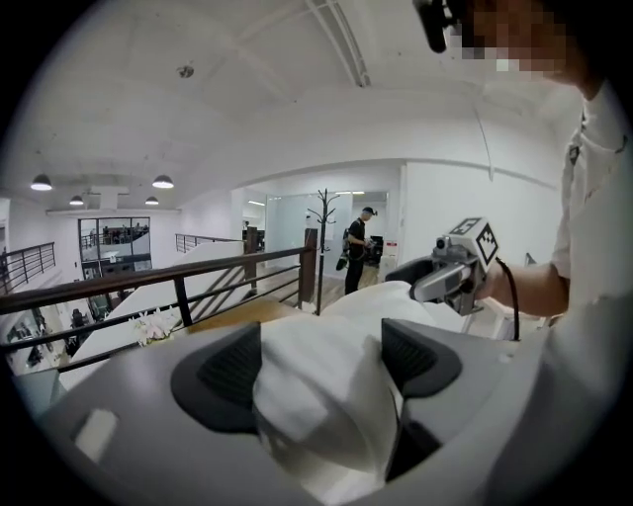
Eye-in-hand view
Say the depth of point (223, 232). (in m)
3.71
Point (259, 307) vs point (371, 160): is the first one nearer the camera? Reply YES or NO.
YES
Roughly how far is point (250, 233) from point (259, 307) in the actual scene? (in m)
2.15
